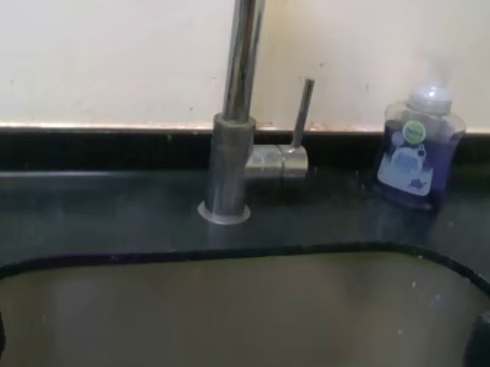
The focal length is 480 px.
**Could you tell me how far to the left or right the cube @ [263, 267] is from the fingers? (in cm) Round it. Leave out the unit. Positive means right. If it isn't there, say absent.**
absent

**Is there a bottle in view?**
Yes.

